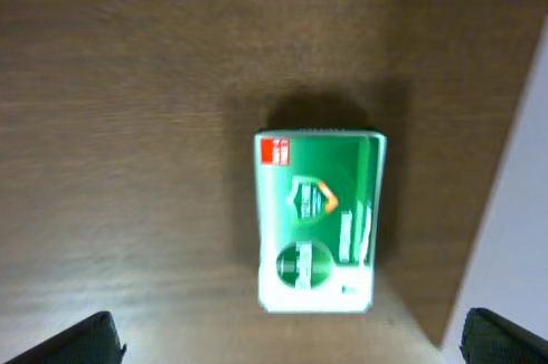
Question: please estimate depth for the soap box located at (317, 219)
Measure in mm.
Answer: About 163 millimetres

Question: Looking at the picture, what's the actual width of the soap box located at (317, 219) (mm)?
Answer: About 54 millimetres

